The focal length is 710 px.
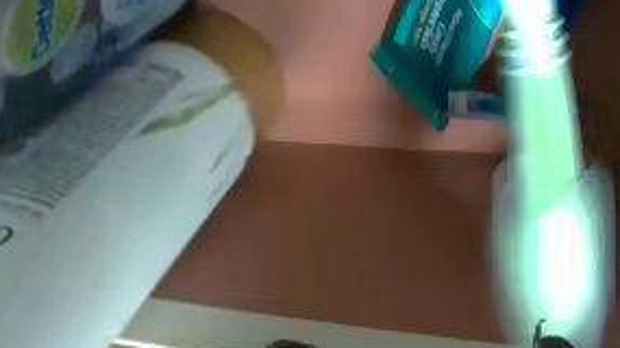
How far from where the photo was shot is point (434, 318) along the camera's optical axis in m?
0.16

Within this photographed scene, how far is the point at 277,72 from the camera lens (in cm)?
22.5

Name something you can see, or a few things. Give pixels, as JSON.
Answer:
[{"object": "green-and-white toothbrush", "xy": [529, 103]}]

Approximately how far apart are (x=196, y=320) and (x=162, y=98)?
0.05 metres

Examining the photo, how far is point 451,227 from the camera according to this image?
7.50 inches

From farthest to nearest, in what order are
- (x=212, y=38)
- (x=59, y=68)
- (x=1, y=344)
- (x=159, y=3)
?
(x=212, y=38) → (x=159, y=3) → (x=59, y=68) → (x=1, y=344)

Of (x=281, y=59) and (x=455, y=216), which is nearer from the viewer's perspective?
(x=455, y=216)

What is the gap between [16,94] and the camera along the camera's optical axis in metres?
0.14

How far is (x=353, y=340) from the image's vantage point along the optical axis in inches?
6.36

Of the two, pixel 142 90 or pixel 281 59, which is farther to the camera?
pixel 281 59

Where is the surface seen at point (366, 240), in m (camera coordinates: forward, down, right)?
(0.191, 0.018, 0.016)

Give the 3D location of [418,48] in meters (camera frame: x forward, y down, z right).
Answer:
(0.198, -0.036, 0.031)

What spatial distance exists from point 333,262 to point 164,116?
5.6 cm

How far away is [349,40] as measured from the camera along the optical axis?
213mm

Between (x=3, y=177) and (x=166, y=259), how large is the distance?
3.9cm

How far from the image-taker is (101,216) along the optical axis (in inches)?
5.95

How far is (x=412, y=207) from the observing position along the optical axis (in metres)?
0.20

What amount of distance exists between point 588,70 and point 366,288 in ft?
0.29
